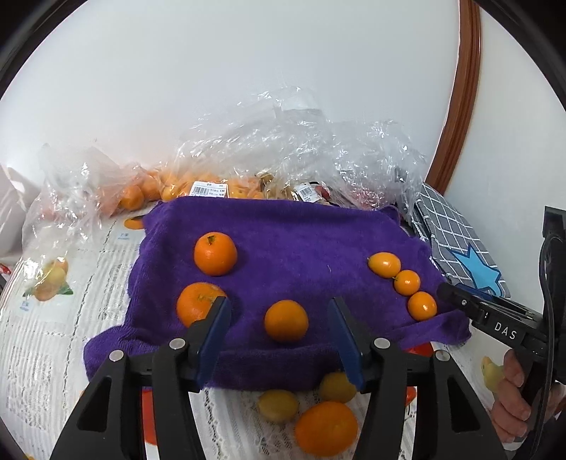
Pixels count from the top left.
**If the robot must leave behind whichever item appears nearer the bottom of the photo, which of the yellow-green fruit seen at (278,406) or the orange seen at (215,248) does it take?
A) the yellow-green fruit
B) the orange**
B

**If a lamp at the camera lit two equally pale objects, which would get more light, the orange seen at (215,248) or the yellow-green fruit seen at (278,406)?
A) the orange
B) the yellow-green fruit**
B

